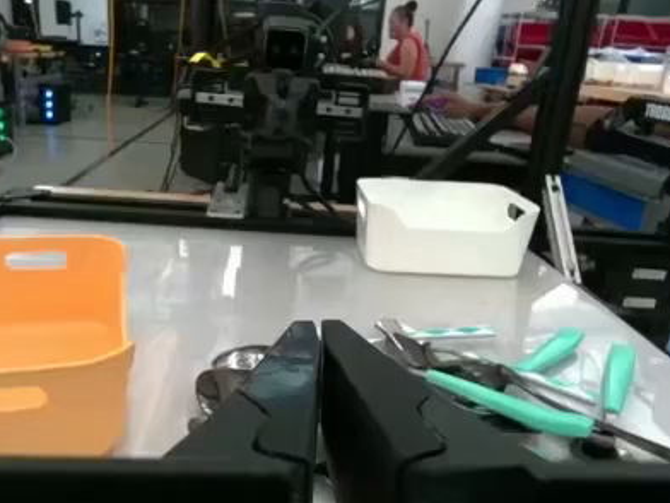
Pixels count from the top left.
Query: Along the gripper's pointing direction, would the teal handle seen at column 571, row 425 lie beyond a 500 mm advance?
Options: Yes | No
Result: No
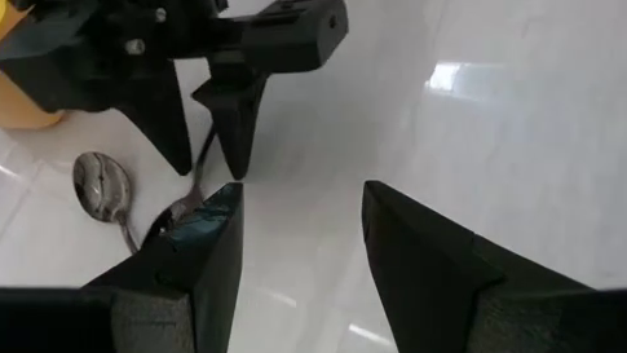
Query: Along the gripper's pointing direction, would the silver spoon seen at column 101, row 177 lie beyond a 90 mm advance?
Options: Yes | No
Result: Yes
